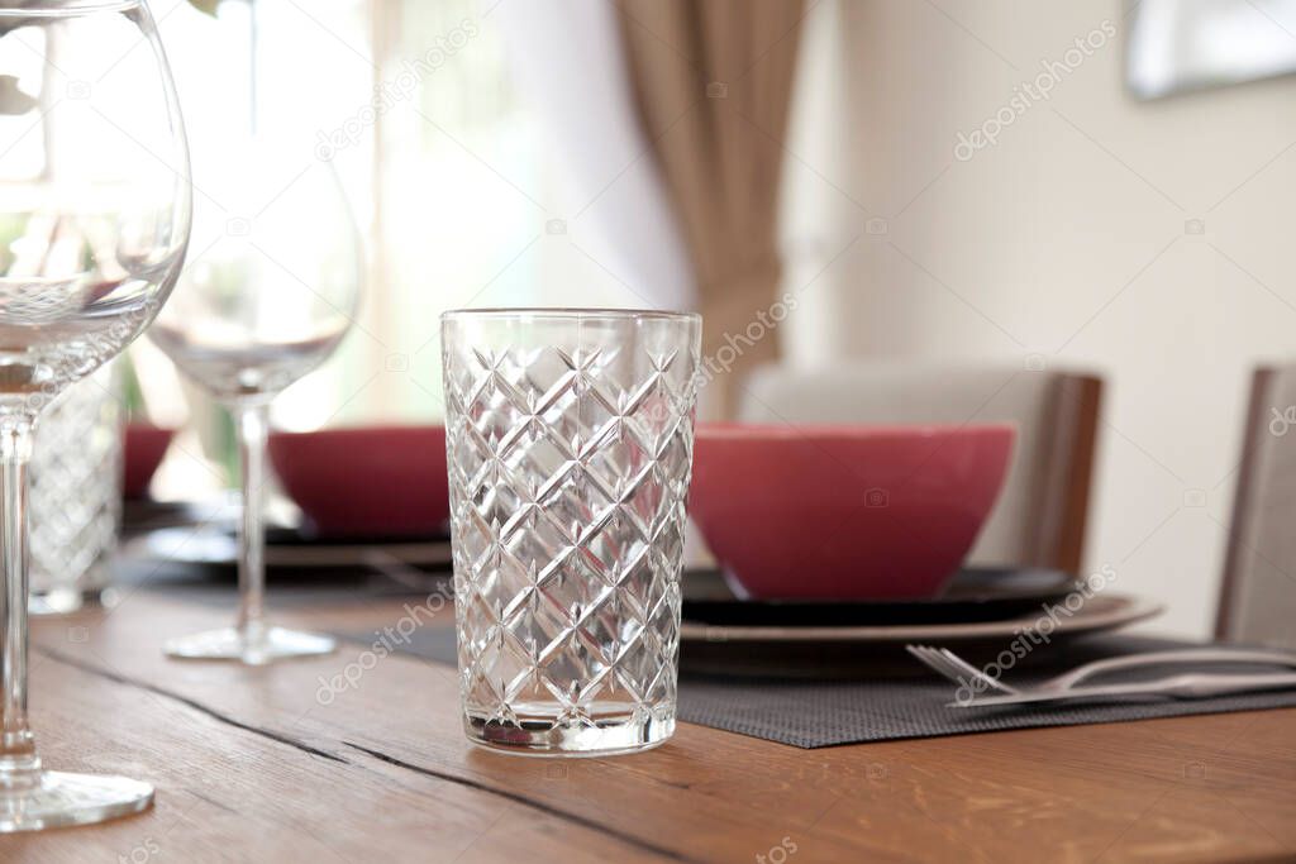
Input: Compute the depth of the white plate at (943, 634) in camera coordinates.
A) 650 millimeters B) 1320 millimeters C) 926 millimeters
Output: C) 926 millimeters
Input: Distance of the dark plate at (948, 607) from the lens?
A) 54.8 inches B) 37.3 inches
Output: B) 37.3 inches
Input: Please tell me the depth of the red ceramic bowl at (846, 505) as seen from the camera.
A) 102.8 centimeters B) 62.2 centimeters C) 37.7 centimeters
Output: A) 102.8 centimeters
